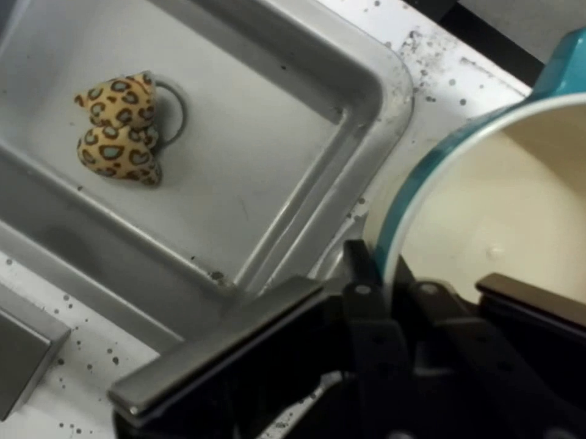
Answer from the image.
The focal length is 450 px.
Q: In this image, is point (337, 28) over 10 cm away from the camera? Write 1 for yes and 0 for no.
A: 1
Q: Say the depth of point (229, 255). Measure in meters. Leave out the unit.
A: 0.31
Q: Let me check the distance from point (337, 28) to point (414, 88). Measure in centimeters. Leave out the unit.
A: 5
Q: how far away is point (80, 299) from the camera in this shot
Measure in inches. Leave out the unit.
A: 9
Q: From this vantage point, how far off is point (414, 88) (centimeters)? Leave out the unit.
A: 21
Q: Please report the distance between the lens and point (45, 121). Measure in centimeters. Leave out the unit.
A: 30
